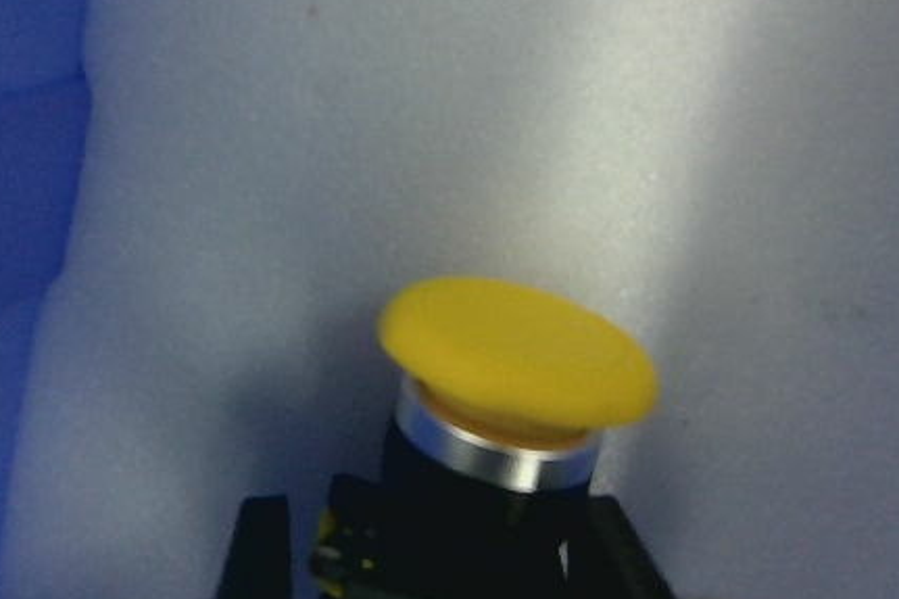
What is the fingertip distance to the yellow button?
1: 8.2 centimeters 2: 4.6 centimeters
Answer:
2
